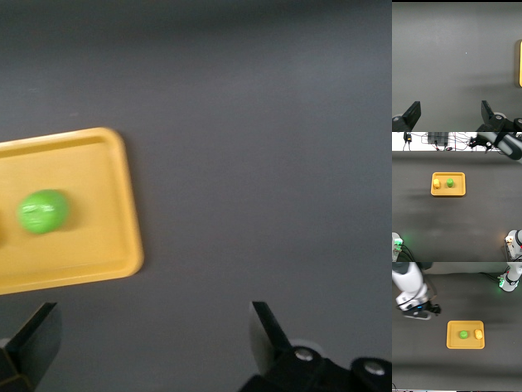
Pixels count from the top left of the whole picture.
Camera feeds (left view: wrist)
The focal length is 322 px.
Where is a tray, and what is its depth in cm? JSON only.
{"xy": [93, 165], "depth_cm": 56.1}
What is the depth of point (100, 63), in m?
0.537
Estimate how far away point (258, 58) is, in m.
0.541
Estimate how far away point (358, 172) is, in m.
0.575
